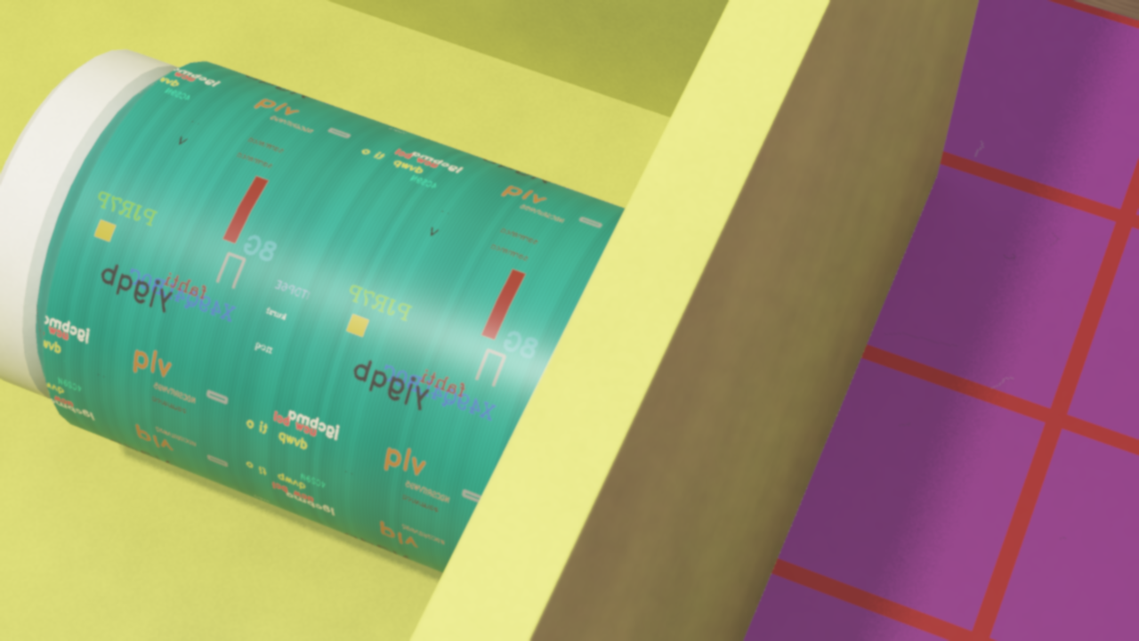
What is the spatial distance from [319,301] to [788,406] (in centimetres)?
9.1

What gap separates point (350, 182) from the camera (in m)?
0.417

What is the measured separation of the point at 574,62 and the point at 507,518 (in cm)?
30.2

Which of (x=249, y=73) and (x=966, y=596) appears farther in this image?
(x=249, y=73)

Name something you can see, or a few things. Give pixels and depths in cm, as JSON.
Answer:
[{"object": "jar", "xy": [285, 293], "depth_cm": 40.8}]

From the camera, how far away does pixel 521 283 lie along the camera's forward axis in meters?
0.404

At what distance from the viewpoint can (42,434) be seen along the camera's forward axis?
48.2cm

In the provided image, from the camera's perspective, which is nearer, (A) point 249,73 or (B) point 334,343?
(B) point 334,343

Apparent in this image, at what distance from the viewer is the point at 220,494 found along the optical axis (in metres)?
0.474

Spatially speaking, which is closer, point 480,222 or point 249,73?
point 480,222

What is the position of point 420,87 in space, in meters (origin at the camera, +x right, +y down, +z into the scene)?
(-0.037, -0.057, 0.529)

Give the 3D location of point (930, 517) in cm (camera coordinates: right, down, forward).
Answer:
(7.9, 4.3, 47.2)

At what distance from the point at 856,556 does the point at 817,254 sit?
139mm

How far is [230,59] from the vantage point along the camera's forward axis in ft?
1.753

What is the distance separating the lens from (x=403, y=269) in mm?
406

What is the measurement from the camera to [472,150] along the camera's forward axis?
20.46 inches

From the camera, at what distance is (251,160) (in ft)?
1.376

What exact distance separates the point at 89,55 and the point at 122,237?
0.134m
